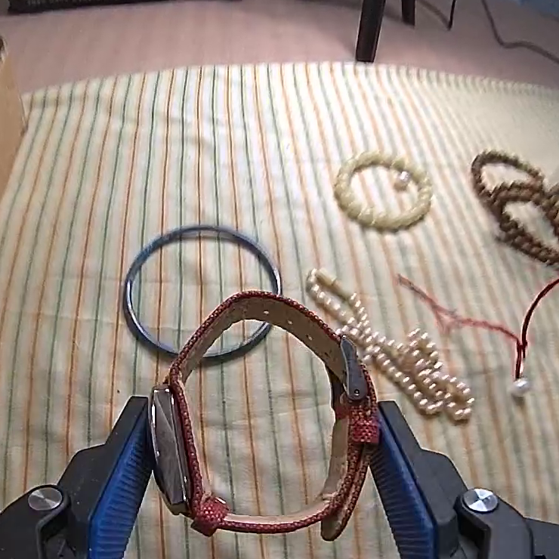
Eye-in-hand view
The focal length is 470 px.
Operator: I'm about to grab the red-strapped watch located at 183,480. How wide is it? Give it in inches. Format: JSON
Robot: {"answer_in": 2.1}
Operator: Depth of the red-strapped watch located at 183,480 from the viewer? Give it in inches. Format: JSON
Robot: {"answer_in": 3.9}
